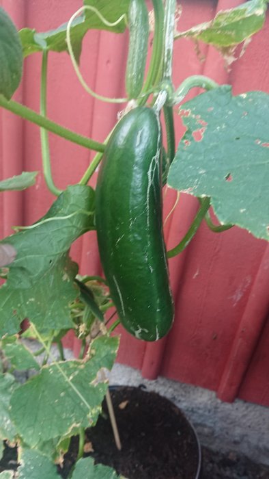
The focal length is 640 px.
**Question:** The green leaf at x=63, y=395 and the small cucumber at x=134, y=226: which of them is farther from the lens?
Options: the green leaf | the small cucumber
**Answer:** the green leaf

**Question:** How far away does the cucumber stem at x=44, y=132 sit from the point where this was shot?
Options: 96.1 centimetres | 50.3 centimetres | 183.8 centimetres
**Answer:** 50.3 centimetres

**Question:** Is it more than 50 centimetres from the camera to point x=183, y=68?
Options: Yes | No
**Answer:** Yes

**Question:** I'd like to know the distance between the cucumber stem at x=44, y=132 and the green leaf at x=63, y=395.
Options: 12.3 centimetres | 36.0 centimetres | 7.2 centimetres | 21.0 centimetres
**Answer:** 21.0 centimetres

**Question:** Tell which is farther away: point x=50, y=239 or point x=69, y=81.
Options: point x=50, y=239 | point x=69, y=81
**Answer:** point x=69, y=81

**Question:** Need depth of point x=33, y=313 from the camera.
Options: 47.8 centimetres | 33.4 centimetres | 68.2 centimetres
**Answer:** 47.8 centimetres

